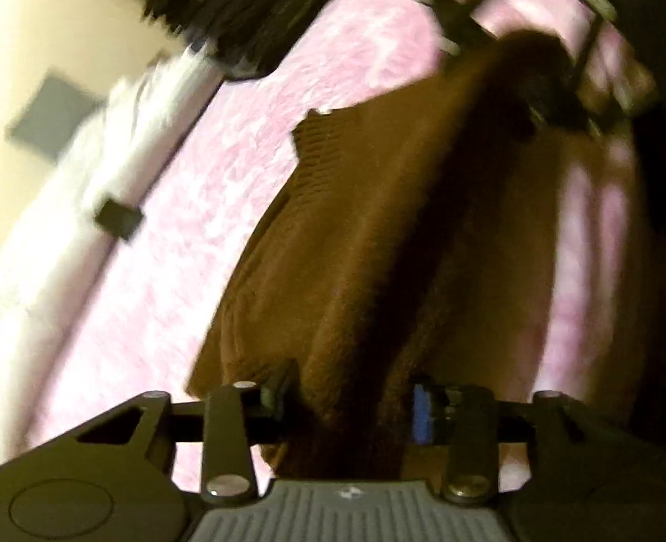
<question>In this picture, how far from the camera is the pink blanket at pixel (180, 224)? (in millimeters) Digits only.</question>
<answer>561</answer>
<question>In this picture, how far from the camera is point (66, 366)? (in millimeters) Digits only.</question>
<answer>653</answer>
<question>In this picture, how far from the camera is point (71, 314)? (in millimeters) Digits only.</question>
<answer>777</answer>
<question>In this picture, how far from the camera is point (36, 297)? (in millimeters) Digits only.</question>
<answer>733</answer>
